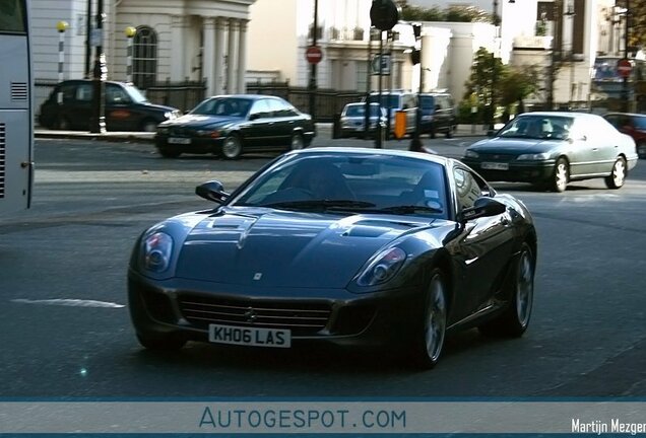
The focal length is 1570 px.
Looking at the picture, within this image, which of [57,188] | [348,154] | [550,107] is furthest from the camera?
[550,107]

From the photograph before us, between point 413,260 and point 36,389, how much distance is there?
2162mm

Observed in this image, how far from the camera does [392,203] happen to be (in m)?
9.55

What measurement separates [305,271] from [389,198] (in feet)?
4.53

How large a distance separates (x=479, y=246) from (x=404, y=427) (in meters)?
2.72

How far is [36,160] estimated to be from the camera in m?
31.6

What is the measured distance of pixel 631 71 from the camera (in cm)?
7606

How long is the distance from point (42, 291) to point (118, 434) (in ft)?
17.4

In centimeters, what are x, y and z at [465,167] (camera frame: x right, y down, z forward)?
(96, -35, 1056)

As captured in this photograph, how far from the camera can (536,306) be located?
12203 millimetres

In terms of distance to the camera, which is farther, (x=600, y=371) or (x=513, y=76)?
(x=513, y=76)

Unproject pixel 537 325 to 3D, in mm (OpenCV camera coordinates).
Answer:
(1520, 758, 11102)

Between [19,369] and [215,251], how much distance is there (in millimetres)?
1227

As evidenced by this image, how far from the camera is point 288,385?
811 centimetres

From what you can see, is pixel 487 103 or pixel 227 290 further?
pixel 487 103

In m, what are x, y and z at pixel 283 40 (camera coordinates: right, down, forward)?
(-1.98, -9.09, 79.50)

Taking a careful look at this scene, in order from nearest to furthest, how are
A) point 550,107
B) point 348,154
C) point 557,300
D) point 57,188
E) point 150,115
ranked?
point 348,154, point 557,300, point 57,188, point 150,115, point 550,107

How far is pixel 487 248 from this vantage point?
9.80 meters

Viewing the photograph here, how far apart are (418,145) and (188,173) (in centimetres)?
443

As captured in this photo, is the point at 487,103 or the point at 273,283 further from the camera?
the point at 487,103

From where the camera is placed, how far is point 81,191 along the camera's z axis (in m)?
24.1

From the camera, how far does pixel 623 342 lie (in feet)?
34.0

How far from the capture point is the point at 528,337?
1056 centimetres
